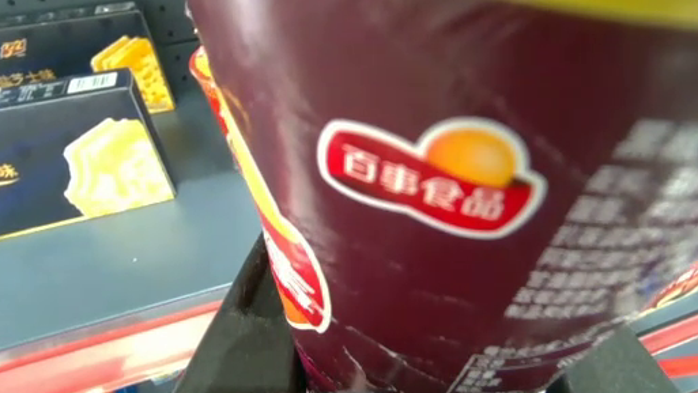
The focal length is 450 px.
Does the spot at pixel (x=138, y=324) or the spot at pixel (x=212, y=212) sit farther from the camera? spot at pixel (x=212, y=212)
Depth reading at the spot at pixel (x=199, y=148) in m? 0.421
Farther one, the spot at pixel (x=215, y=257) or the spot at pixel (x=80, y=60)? spot at pixel (x=80, y=60)
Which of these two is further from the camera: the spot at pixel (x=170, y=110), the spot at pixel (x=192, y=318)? spot at pixel (x=170, y=110)
